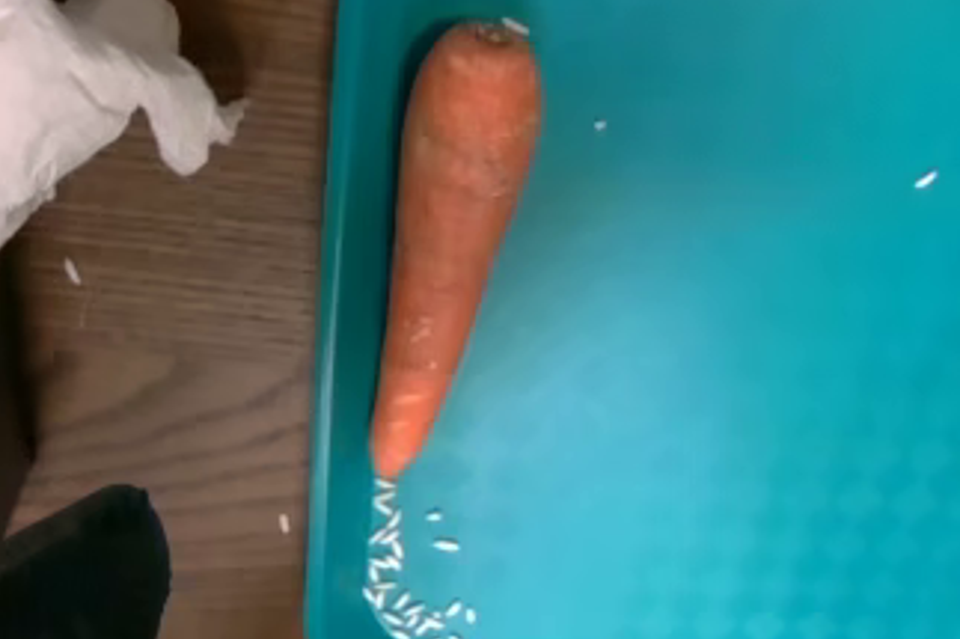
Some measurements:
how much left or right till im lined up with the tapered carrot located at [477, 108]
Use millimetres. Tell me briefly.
31 millimeters to the left, roughly.
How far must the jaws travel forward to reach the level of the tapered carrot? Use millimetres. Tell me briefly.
Around 124 millimeters to go.
